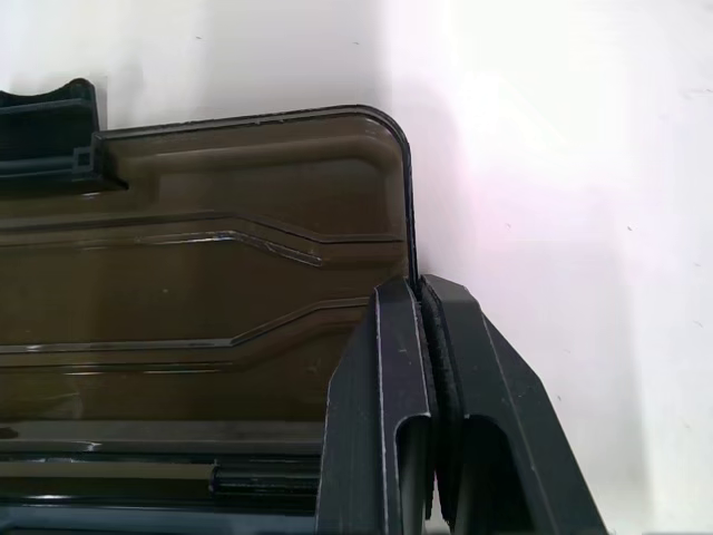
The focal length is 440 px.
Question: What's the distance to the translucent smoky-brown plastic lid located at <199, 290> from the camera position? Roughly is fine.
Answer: Roughly 11 cm from the viewpoint.

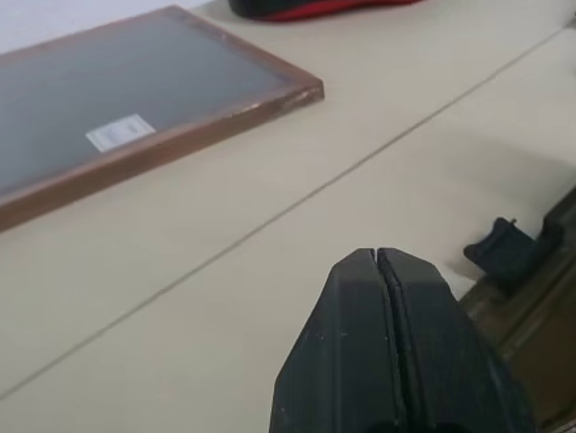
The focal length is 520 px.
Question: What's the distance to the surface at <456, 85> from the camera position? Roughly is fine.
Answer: Roughly 40 cm from the viewpoint.

